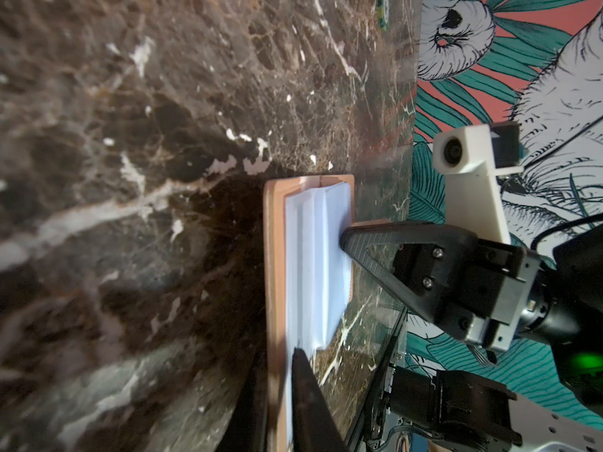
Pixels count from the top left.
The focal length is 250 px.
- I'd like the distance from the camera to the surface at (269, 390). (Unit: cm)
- Approx. 8.6 cm
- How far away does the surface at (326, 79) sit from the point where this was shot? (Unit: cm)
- Approx. 17.0 cm
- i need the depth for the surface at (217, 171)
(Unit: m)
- Approx. 0.093 m
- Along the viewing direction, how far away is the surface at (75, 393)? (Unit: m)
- Approx. 0.059 m
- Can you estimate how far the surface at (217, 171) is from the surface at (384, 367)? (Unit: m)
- Approx. 0.420 m
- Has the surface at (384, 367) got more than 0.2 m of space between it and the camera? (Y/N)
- Y
